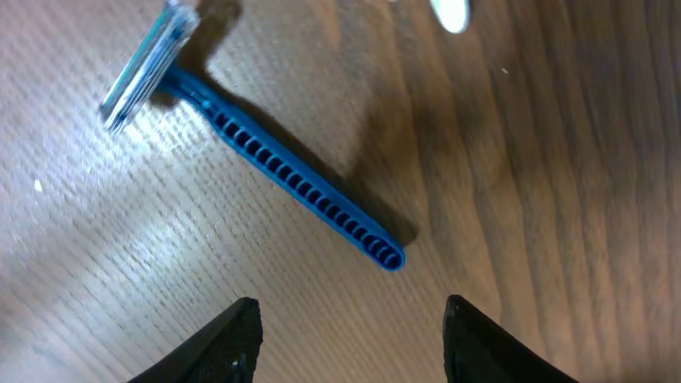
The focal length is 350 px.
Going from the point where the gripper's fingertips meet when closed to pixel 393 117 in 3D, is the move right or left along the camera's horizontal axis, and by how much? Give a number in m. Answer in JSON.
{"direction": "right", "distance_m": 0.019}

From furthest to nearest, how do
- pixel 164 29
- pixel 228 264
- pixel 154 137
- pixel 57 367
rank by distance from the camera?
1. pixel 57 367
2. pixel 228 264
3. pixel 154 137
4. pixel 164 29

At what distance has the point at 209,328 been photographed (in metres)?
0.07

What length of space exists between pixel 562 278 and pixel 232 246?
5.64 inches

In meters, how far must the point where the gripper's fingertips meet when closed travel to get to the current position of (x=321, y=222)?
0.05

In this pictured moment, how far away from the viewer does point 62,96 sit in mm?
117

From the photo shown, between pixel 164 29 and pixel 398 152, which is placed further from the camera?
pixel 398 152

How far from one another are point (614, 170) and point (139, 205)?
0.18 m

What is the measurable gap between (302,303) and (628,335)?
157 mm

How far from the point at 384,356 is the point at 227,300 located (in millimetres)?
80

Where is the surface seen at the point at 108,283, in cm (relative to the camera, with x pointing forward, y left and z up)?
(14.8, 10.2, -3.9)

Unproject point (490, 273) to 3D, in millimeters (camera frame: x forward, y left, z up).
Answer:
(150, -64, -36)

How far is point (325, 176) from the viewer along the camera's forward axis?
13.1cm

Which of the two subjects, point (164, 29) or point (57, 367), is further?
point (57, 367)

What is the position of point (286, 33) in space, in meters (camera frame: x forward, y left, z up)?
(0.111, 0.018, 0.051)

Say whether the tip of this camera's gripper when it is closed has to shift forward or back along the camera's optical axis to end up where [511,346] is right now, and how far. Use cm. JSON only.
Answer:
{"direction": "back", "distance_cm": 3.5}

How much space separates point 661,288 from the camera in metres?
0.15

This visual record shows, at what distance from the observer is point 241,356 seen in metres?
0.08

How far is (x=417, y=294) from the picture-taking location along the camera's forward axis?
6.03 inches

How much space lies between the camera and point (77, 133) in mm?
122

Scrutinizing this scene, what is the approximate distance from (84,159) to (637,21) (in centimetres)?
19.6

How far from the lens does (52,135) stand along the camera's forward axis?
0.12m

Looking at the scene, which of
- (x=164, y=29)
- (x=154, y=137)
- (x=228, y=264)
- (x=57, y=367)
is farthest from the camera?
(x=57, y=367)

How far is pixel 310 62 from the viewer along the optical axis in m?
0.12

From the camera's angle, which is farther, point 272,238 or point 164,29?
point 272,238

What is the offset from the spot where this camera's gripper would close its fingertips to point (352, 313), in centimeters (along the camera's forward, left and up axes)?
(6.2, -0.5, -2.1)

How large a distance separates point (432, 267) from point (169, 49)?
0.407ft
